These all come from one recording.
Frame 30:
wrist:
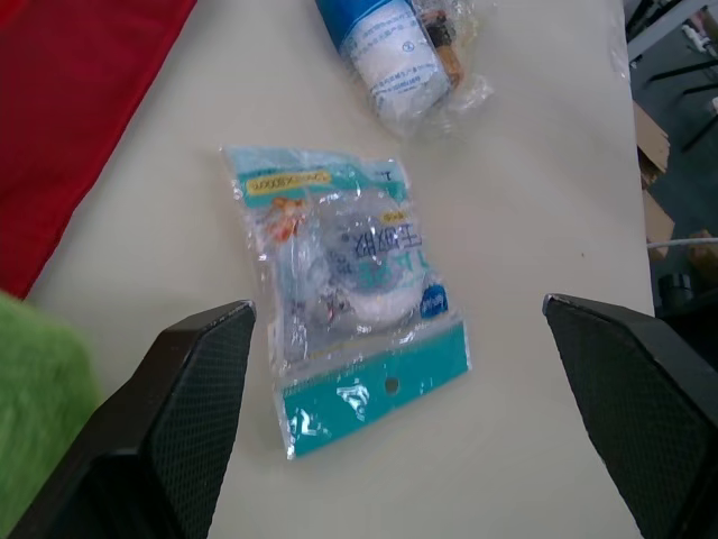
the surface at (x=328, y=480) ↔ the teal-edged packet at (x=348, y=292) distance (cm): 5.6
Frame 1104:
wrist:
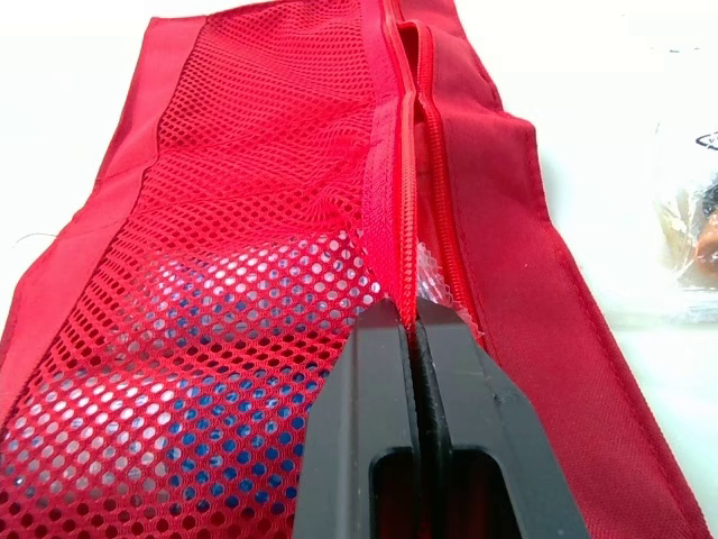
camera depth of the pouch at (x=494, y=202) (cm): 14.5
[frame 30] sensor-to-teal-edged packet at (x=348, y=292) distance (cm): 14.0
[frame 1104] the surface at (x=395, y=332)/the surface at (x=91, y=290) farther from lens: surface at (x=91, y=290)
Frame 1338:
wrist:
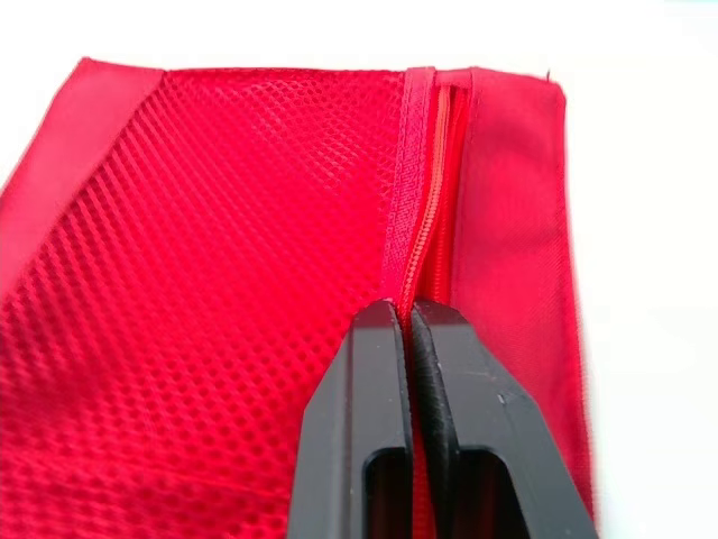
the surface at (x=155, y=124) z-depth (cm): 15.8
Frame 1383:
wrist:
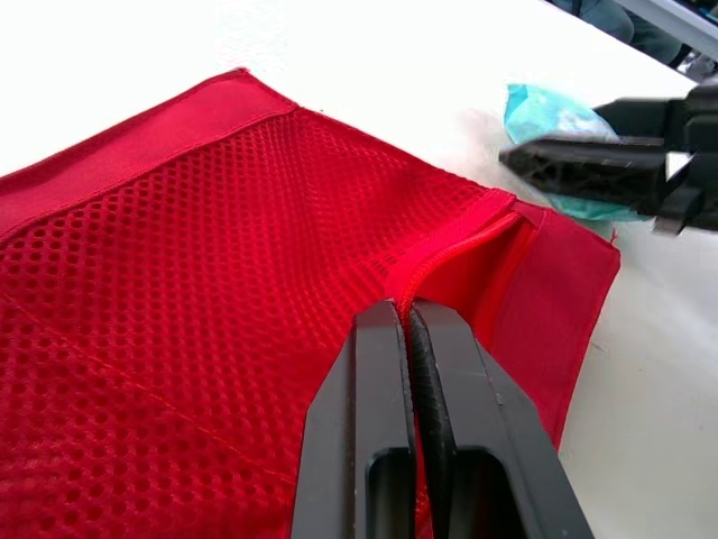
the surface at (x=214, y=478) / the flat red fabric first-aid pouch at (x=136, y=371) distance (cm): 3.6
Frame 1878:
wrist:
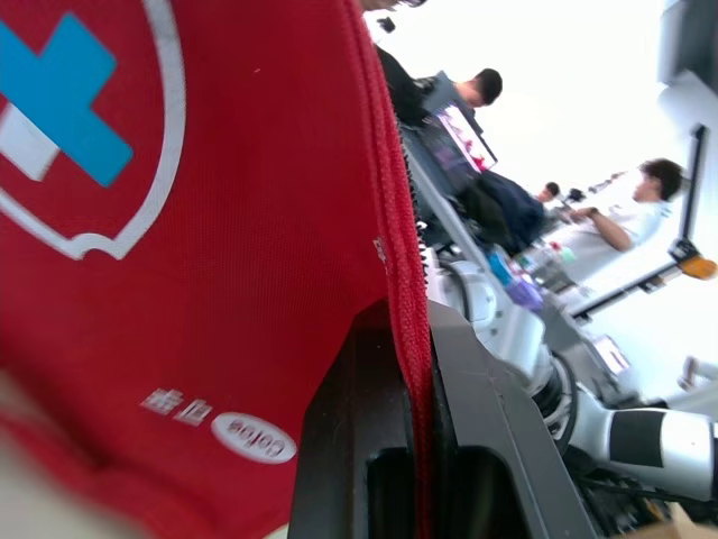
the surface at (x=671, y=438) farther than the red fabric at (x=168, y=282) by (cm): 20.1
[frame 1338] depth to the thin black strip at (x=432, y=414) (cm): 6.7
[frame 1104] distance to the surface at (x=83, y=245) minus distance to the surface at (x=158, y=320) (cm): 4.1
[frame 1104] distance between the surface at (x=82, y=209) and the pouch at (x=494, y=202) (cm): 16.8
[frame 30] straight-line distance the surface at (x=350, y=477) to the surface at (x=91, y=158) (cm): 12.1
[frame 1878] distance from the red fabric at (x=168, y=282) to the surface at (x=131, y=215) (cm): 2.2
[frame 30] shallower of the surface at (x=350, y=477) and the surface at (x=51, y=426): surface at (x=51, y=426)
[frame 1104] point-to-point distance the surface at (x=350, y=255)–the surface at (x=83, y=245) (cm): 11.0
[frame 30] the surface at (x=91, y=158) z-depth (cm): 12.6
